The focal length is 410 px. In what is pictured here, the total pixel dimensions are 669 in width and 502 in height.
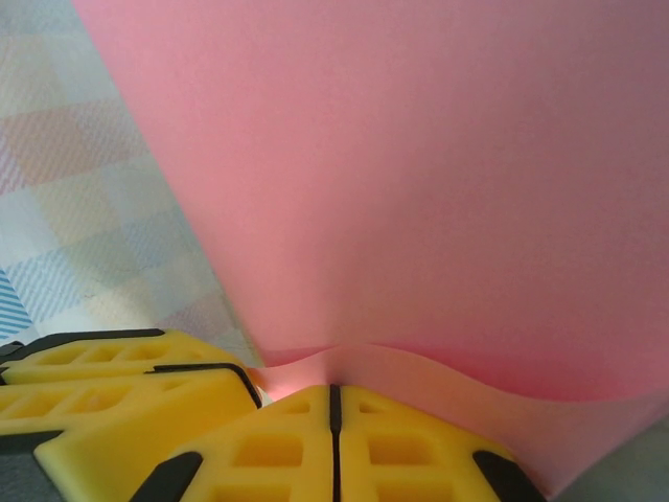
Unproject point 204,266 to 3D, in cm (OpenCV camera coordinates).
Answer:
(-3.5, 0.4, 11.4)

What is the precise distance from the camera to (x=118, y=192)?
13.5 cm

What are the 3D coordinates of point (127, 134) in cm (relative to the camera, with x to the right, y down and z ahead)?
(-5.6, -3.3, 11.3)

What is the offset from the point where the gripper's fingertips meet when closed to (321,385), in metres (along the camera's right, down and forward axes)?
(-0.003, -0.007, -0.005)

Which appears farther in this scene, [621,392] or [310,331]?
[310,331]

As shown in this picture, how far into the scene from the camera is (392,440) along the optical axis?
6.9 cm

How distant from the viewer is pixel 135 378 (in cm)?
9.3

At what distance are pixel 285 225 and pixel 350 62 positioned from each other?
3.4cm

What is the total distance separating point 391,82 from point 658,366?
0.046 metres

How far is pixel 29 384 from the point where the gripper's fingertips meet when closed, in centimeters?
7.5

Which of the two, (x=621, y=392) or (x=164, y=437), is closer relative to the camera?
(x=621, y=392)

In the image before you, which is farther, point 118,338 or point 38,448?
point 118,338

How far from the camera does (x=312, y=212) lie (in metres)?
0.073

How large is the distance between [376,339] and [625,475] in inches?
1.56

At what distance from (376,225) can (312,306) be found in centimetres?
2.8

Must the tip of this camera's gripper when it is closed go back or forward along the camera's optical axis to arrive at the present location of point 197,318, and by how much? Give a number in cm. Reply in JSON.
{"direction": "forward", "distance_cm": 4.1}

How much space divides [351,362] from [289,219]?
0.031 meters

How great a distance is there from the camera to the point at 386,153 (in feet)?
0.190

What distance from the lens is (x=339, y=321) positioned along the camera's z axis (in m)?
0.081

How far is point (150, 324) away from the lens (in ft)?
0.568

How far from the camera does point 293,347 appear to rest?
0.318 ft

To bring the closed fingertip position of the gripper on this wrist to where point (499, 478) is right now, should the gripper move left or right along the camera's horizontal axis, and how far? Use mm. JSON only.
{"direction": "right", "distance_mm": 22}

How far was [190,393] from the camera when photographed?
86 mm

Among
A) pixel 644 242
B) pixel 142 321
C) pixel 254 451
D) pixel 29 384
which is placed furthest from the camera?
pixel 142 321

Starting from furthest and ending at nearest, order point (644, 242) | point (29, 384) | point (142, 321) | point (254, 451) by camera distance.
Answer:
point (142, 321) → point (29, 384) → point (254, 451) → point (644, 242)

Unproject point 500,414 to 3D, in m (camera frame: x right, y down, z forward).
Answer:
(0.026, 0.025, 0.062)

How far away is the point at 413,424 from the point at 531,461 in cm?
1.9
